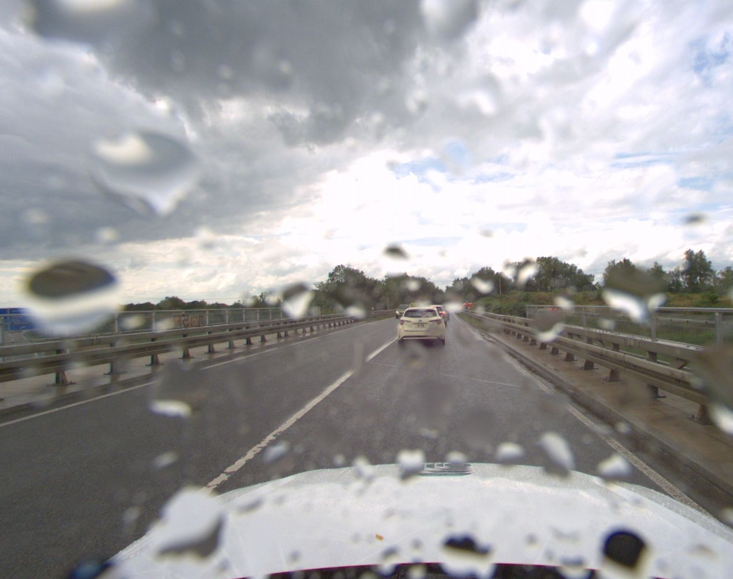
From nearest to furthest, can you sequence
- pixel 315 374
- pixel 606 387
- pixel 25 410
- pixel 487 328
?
pixel 606 387, pixel 25 410, pixel 315 374, pixel 487 328

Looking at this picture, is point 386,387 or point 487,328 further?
point 487,328

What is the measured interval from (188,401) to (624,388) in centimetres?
693

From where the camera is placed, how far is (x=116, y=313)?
1527cm

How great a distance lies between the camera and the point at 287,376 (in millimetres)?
9466

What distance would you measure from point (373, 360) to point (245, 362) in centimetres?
350

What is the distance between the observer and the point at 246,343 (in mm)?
17081

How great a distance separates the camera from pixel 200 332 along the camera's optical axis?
44.6 feet

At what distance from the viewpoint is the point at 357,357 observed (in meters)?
12.7

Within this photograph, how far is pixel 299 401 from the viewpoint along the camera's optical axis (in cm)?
707

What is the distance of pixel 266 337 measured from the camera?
20.9m

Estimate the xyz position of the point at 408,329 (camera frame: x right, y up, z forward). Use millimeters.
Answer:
(1588, -1391, 15222)

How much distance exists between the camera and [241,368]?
10.9 metres

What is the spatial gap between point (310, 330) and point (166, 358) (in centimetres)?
1188

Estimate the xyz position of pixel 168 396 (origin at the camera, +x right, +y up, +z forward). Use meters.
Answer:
(-3.25, -1.79, 7.89)

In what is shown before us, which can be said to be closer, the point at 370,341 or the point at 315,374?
the point at 315,374

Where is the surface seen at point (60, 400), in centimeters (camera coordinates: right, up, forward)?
(-478, -177, 772)

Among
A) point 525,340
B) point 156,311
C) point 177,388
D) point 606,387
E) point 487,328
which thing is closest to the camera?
point 606,387

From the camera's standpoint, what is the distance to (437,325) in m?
15.1

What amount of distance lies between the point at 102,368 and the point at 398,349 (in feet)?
25.7

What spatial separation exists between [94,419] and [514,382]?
6.49 meters

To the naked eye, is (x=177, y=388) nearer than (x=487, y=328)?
Yes

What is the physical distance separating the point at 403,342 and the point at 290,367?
18.1 feet
